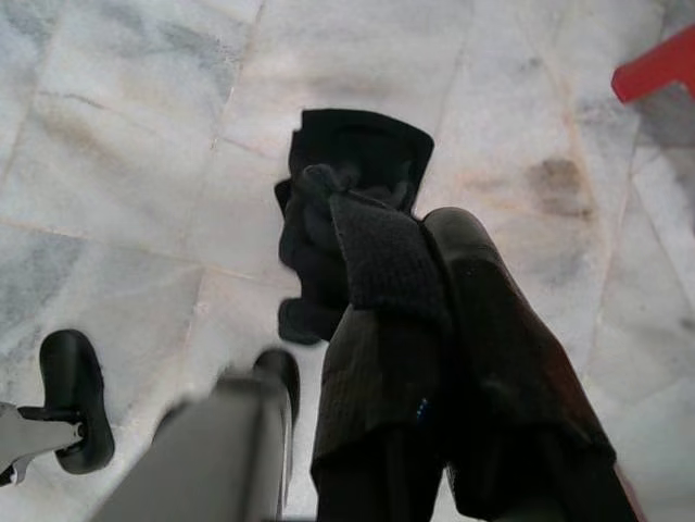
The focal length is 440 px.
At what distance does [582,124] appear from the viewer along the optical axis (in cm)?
71.4

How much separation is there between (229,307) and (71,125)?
13.68 inches

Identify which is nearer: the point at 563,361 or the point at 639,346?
the point at 563,361

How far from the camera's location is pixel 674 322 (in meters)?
0.704

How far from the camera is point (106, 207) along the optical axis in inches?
24.77

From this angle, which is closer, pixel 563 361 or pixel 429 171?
pixel 563 361

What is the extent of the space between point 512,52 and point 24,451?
84.6 centimetres

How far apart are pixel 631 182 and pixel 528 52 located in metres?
0.268

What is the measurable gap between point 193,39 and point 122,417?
556 millimetres

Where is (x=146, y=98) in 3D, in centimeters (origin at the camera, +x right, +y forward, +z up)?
(-29.6, 65.0, 22.9)

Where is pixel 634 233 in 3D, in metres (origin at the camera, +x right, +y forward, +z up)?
(0.461, 0.706, 0.033)

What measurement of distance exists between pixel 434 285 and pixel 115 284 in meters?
0.653

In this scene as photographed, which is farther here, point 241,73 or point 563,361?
point 241,73

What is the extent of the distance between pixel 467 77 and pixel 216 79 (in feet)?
1.276

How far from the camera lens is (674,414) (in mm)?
690

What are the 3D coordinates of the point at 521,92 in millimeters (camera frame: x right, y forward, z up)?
(280, 707, 258)

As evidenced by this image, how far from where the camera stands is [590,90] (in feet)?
2.363

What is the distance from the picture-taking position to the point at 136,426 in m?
0.609

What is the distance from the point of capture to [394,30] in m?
0.697

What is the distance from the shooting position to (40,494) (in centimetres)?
59.4

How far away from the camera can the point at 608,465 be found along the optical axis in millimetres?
64
